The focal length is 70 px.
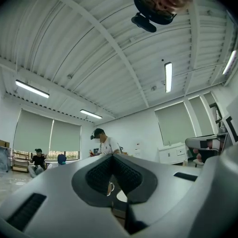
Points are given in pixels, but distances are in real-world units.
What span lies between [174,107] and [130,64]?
2972 millimetres

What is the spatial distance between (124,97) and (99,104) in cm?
110.3

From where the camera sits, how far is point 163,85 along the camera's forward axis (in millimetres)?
2250

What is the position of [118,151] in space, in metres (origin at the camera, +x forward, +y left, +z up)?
(1.037, -0.001, -0.512)

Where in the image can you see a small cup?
(112,187)

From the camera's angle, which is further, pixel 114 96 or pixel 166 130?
pixel 166 130

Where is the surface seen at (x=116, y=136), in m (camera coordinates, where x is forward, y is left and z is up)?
(3.924, 0.113, -0.996)

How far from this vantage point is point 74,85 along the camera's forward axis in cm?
177.4

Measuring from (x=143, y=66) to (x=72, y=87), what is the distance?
2157 mm

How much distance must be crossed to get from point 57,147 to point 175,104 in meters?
6.263

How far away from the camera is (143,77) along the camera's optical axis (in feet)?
6.285

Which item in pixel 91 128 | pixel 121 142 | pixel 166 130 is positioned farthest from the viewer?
pixel 91 128

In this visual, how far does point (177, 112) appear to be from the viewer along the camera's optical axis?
9.245ft

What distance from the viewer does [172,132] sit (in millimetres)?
2722

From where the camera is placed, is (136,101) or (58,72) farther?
(136,101)

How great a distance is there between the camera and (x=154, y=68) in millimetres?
1619

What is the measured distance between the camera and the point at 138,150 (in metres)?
2.910

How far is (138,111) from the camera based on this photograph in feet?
12.196
